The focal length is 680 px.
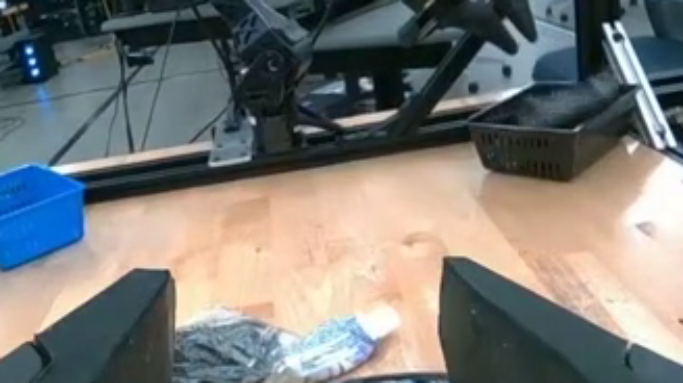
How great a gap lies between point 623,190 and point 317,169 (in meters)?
0.309

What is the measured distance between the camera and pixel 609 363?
75 mm

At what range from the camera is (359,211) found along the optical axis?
0.652 metres

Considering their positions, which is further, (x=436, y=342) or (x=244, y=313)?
(x=244, y=313)

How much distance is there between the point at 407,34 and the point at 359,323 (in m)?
0.379

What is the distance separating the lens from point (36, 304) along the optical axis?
0.552 m

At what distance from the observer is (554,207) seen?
23.86 inches

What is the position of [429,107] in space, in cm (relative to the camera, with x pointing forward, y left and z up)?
(78.4, -9.6, 9.6)

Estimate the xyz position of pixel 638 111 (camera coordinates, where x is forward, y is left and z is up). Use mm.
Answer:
(729, -296, 82)

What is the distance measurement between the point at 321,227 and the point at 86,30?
4680 mm

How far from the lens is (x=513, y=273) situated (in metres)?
0.516

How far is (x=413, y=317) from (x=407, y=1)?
1.004 feet

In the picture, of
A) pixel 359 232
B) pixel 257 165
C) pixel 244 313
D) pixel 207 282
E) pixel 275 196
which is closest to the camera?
pixel 244 313

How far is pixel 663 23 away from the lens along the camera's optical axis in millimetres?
2094

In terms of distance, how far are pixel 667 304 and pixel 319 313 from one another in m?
0.223

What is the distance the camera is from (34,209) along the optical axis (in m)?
0.620

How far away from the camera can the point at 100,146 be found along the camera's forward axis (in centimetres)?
313.6

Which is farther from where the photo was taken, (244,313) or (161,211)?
(161,211)

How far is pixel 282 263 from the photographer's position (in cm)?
57.1

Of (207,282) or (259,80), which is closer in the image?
(207,282)

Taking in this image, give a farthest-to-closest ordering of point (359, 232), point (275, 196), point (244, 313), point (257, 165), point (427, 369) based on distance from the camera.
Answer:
point (257, 165), point (275, 196), point (359, 232), point (244, 313), point (427, 369)

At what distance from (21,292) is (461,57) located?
1.686 ft

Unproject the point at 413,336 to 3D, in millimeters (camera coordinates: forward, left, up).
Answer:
(456, -44, -94)
